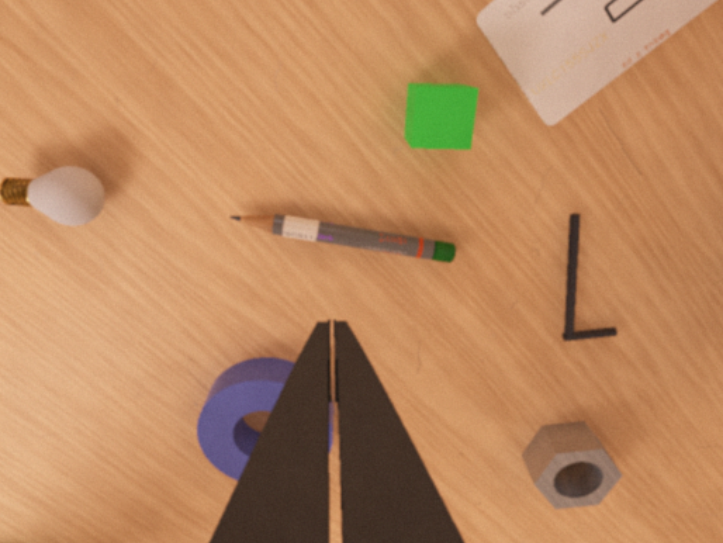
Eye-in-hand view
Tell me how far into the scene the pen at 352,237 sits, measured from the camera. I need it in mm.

210 millimeters.

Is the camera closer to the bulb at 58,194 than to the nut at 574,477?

Yep.

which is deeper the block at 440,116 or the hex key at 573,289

The hex key.

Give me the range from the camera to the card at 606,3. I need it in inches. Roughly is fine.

7 inches.

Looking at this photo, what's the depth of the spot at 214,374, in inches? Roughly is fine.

10 inches.

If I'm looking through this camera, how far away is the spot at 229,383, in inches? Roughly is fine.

9 inches.

